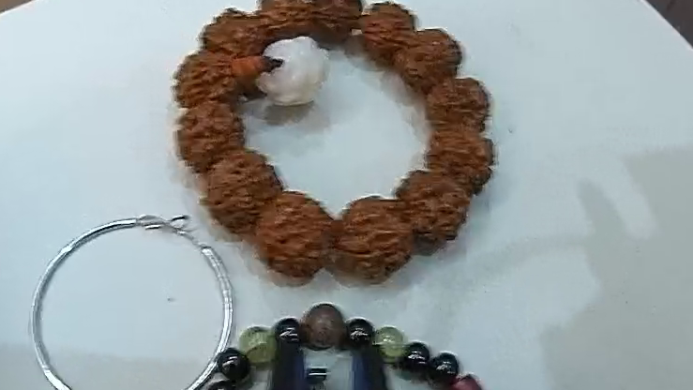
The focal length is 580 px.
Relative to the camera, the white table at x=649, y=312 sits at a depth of 5.5 in.
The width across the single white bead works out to 0.7 in.
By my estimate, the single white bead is 5.9 in from the camera.
